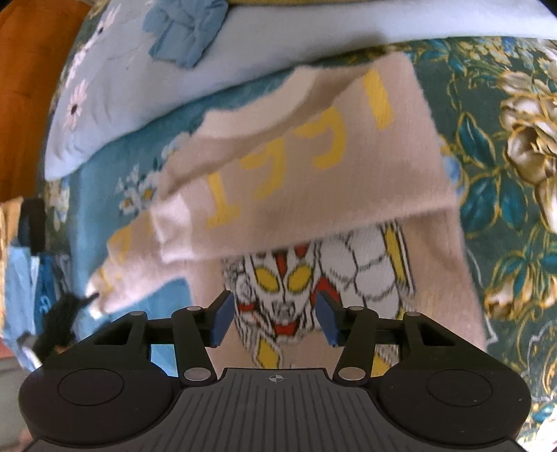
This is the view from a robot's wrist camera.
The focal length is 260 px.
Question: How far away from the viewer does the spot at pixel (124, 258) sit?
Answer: 34.5 centimeters

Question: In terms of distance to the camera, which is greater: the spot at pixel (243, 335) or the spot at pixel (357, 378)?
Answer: the spot at pixel (243, 335)

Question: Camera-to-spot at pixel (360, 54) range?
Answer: 23.3 centimeters

